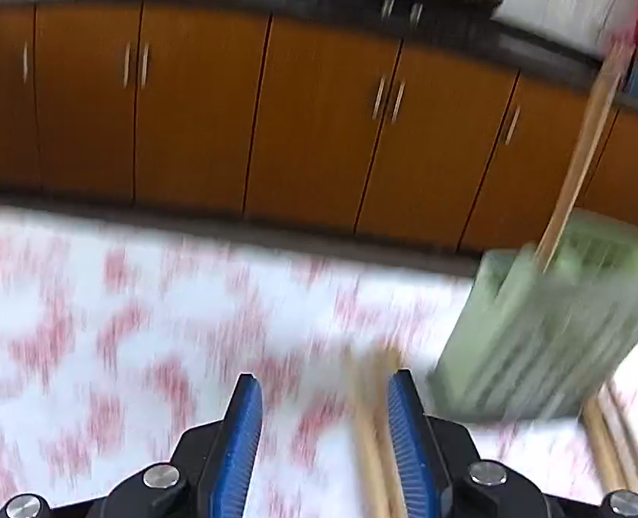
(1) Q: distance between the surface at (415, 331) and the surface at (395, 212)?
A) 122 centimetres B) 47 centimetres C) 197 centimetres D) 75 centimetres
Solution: A)
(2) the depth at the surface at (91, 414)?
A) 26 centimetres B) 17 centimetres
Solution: A)
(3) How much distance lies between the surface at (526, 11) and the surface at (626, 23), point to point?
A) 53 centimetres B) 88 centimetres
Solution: A)
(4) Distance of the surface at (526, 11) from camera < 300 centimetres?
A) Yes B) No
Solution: A)
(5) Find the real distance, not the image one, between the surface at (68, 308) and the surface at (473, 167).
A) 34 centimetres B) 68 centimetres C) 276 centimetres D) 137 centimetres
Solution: D)
